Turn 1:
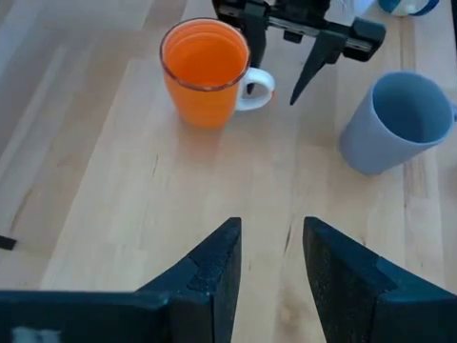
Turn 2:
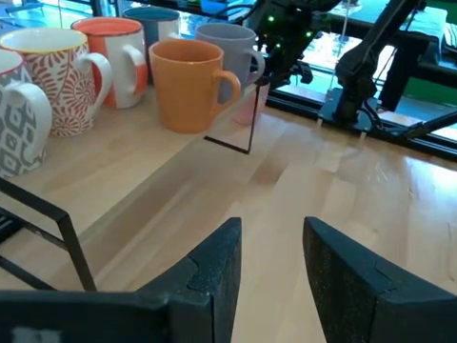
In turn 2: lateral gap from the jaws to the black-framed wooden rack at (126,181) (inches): left 5
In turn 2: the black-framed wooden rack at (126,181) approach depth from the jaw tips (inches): 8
